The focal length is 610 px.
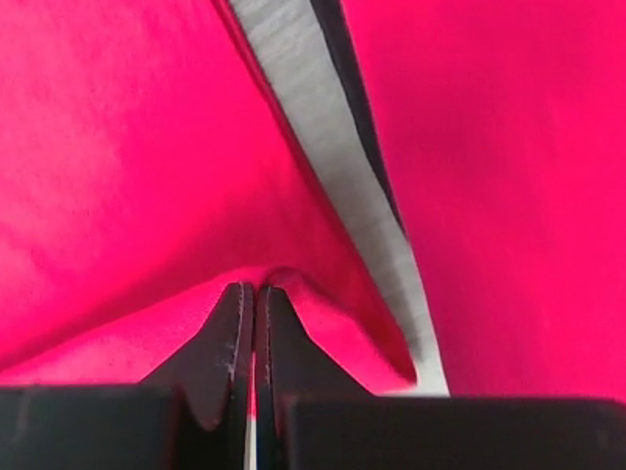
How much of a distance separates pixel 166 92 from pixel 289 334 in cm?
14.0

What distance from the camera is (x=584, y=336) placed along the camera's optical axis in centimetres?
9.9

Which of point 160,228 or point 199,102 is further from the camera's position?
point 160,228

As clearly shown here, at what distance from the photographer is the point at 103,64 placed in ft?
0.737

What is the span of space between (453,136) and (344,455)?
0.070 metres

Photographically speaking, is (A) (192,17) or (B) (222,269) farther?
(B) (222,269)

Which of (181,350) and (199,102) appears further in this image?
(199,102)

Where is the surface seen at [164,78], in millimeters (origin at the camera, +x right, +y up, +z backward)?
(-54, 57, -217)

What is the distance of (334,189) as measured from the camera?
20.9 centimetres

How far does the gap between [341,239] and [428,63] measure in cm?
12.5

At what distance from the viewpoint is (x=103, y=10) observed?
0.217 meters

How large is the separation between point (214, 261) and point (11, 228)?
10.6 centimetres

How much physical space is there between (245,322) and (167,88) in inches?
5.16

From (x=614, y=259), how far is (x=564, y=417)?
0.066 metres

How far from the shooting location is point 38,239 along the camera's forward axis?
0.266 metres

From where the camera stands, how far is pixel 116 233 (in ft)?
0.814

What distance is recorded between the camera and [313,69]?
19.8 centimetres

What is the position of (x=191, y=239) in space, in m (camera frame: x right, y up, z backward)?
(-0.048, -0.002, -0.236)

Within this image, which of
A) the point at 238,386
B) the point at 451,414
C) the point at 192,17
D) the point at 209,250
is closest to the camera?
the point at 451,414

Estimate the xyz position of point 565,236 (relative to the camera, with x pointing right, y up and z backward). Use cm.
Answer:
(3.8, 0.0, -9.5)

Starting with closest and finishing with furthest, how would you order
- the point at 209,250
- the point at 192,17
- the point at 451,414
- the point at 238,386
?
the point at 451,414
the point at 238,386
the point at 192,17
the point at 209,250

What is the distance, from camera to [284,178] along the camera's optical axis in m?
0.212

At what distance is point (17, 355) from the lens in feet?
0.980
